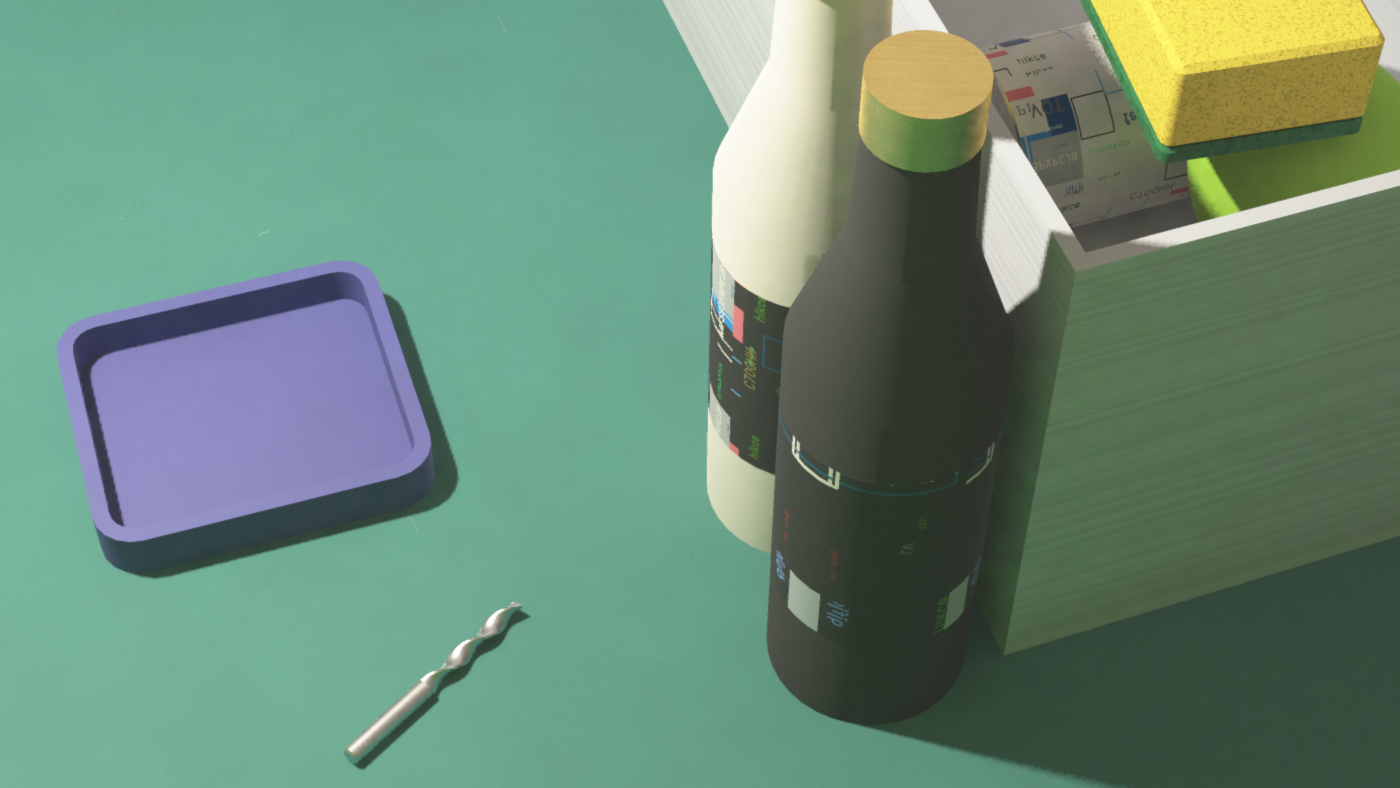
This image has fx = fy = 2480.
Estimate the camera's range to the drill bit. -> Its depth is about 72.8cm.
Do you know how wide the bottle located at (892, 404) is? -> Looks like 5.8cm.
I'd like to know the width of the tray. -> Something like 10.5cm.
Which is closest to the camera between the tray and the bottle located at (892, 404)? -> The bottle.
